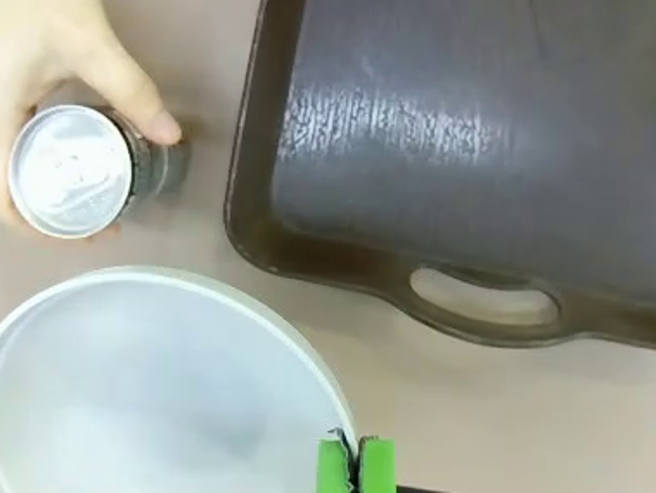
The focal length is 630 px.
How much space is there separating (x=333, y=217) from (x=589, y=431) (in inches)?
8.18

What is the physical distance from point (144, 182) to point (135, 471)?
0.133 meters

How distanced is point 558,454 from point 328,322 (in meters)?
0.169

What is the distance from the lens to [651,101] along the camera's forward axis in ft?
1.046

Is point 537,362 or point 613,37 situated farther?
point 537,362

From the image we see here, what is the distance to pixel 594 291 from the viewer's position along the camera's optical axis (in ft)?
1.111

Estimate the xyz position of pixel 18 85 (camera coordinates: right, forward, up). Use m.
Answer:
(-0.128, 0.235, 0.069)

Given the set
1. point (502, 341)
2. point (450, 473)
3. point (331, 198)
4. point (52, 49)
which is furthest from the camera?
point (450, 473)

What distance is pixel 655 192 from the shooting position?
1.076 ft

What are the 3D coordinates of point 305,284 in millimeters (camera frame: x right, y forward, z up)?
(-12, 348, -21)

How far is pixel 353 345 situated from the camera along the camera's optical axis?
35.3cm

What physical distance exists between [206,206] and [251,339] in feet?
0.650

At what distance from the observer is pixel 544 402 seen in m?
0.355

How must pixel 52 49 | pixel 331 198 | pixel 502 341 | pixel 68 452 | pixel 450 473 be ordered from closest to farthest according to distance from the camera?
pixel 68 452, pixel 52 49, pixel 502 341, pixel 331 198, pixel 450 473

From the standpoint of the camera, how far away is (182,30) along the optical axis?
12.86 inches

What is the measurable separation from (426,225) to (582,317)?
0.330 feet

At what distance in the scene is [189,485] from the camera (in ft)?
0.562

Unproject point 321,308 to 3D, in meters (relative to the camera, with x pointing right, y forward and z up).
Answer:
(-0.004, 0.350, -0.035)

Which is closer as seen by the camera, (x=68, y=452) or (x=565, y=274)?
(x=68, y=452)

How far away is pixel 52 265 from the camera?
1.153 ft

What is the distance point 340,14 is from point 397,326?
0.570 feet

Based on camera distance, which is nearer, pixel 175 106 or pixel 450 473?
pixel 175 106

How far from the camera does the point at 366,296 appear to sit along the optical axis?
34.7cm
